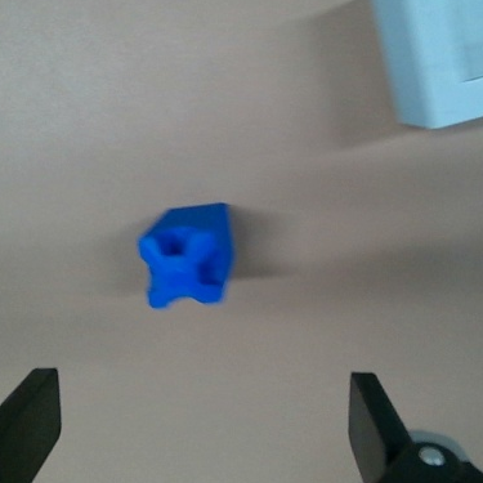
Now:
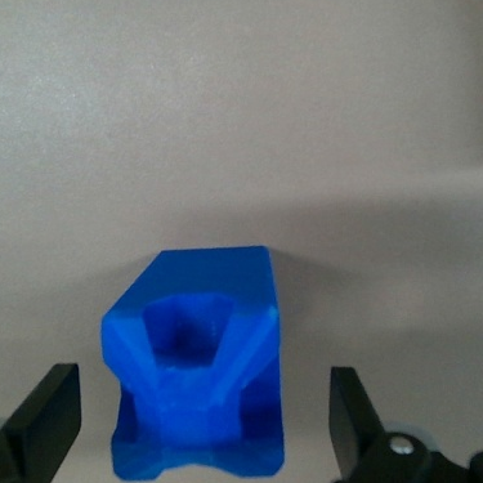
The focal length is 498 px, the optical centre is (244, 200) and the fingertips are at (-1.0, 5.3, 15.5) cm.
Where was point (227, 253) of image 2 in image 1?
[201, 207]
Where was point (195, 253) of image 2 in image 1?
[184, 209]
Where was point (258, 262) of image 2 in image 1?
[220, 211]
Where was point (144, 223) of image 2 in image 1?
[156, 195]
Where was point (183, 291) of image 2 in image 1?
[175, 226]
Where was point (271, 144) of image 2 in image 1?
[221, 146]
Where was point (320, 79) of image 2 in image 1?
[245, 107]
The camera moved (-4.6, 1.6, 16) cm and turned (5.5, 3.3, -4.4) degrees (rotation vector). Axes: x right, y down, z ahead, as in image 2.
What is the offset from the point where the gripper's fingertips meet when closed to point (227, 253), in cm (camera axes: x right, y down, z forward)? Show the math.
In image 1: (201, 207)
Lens distortion: small
Without the rotation = (201, 207) rotated by (-5.5, -3.3, 4.4) degrees = (169, 251)
Parallax in x = 169 - 227 = -58 px
Pixels from centre = 169 - 244 = -75 px
Depth = (focal length * move right - pixels from centre * move ahead) / parallax = (498 * (-4.6) - (-75) * 16) / (-58) = (-2290.8 - (-1200)) / (-58) = -1090.8 / (-58) = 18.8 cm
Right of the camera = (x - centre x) * depth / focal length = (227 - 244) * 18.8 / 498 = -0.6 cm
Down from the camera = (y - centre y) * depth / focal length = (253 - 200) * 18.8 / 498 = 2.0 cm
From the fingertips = (right, down, depth) - fingertips = (-0.6, 2.0, 18.8) - (-1.0, 5.3, 15.5) = (0.4, -3.3, 3.3) cm
Is that point where the fingertips would close? no
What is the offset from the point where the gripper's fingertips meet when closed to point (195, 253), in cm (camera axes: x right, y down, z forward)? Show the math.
In image 1: (184, 209)
Lens distortion: small
Without the rotation = (184, 209) rotated by (-5.5, -3.3, 4.4) degrees = (152, 251)
Parallax in x = 152 - 195 = -43 px
Pixels from centre = 152 - 244 = -92 px
Depth = (focal length * move right - pixels from centre * move ahead) / parallax = (498 * (-4.6) - (-92) * 16) / (-43) = (-2290.8 - (-1472)) / (-43) = -818.8 / (-43) = 19.0 cm
Right of the camera = (x - centre x) * depth / focal length = (195 - 244) * 19.0 / 498 = -1.9 cm
Down from the camera = (y - centre y) * depth / focal length = (253 - 200) * 19.0 / 498 = 2.0 cm
From the fingertips = (right, down, depth) - fingertips = (-1.9, 2.0, 19.0) - (-1.0, 5.3, 15.5) = (-0.9, -3.3, 3.5) cm
Is that point where the fingertips would close? no
